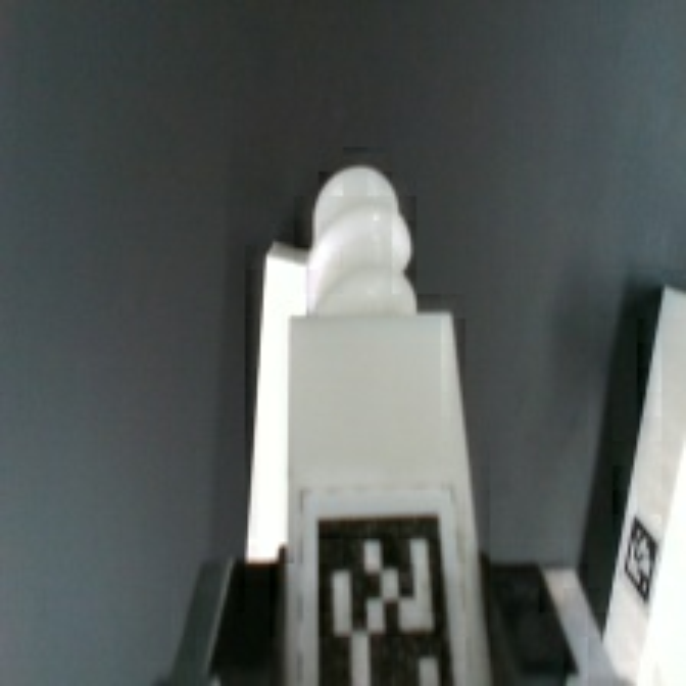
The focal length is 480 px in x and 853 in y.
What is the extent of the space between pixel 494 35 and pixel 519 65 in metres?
0.015

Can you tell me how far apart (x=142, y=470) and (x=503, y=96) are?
0.219 meters

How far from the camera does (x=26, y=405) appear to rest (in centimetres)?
25.8

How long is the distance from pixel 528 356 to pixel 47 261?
0.252 meters

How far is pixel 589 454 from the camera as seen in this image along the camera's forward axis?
269 millimetres

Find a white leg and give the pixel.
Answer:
(375, 430)

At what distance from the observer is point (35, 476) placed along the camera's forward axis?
0.862 ft

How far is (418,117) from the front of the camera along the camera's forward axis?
243mm

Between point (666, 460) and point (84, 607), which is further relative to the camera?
point (84, 607)

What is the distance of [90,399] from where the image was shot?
0.847 ft

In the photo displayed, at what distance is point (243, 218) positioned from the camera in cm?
24.7

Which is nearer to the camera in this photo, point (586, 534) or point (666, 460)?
point (666, 460)

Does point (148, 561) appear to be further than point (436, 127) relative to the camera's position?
Yes

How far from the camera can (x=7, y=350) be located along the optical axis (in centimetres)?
25.4

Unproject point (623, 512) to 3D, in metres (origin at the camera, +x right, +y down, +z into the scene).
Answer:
(0.155, 0.056, 0.274)

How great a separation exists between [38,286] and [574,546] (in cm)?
30.0

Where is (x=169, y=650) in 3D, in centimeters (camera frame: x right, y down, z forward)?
(-10.2, 10.1, 27.9)

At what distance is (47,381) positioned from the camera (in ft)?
0.840
